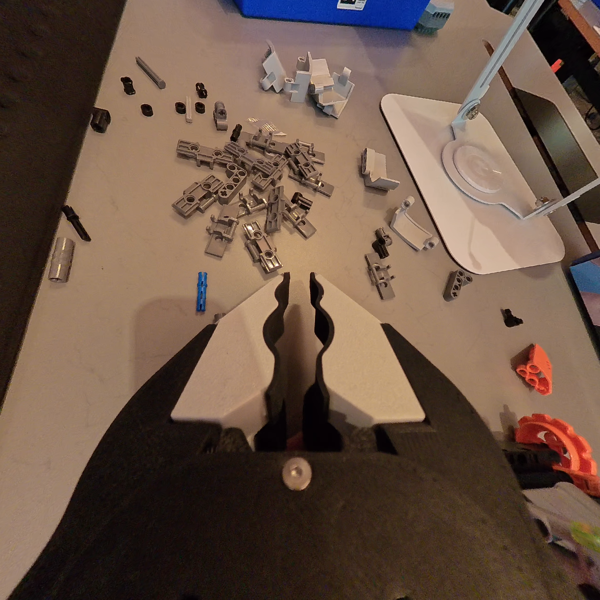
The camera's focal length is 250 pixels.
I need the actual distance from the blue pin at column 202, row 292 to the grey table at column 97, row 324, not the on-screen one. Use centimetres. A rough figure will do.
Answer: Around 5 centimetres, point to point.
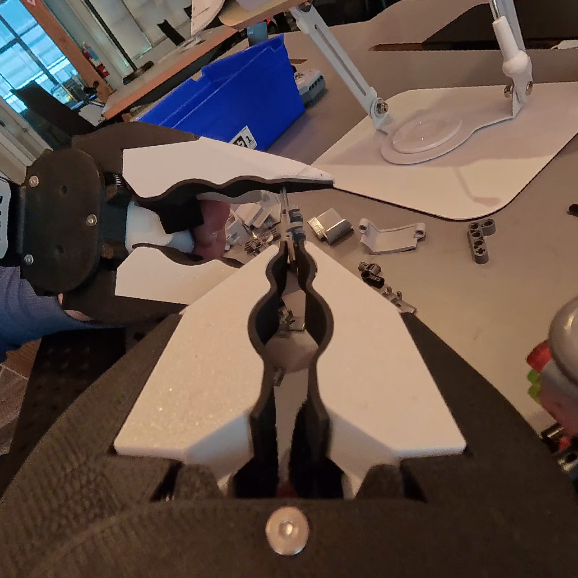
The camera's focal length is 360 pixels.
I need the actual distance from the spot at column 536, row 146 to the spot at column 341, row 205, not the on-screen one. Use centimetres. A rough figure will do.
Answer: Around 15 centimetres, point to point.
